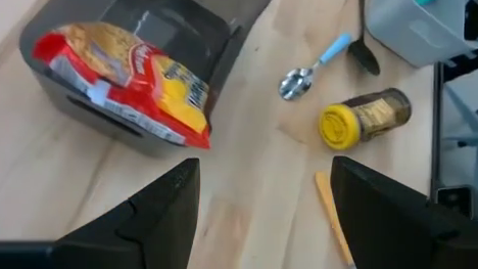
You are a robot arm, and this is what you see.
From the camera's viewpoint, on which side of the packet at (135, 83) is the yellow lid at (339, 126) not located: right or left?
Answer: left
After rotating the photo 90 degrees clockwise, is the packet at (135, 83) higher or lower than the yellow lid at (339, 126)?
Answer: higher
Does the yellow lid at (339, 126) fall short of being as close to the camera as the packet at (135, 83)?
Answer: yes
